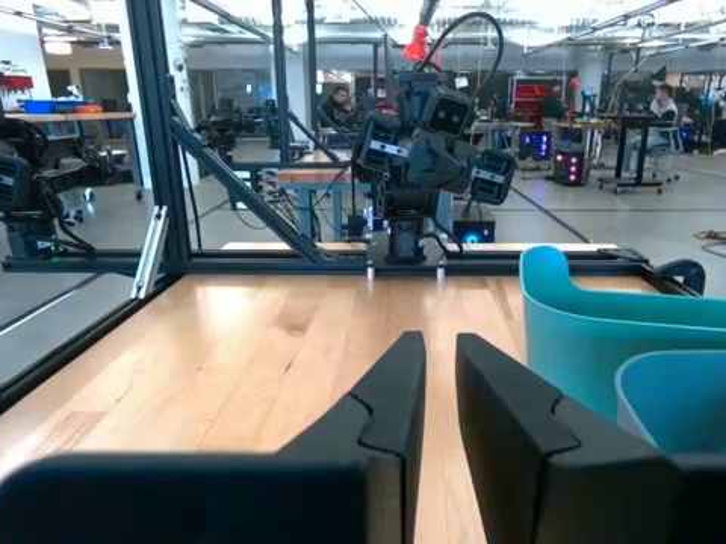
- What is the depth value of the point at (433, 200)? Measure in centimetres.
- 72.5 cm
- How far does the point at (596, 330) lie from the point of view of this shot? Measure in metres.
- 0.303 m
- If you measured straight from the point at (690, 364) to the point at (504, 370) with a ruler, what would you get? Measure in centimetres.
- 23.5 cm
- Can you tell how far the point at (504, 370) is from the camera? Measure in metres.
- 0.083 m
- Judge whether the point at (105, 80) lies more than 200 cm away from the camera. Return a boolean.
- true
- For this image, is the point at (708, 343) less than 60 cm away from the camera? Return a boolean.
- true
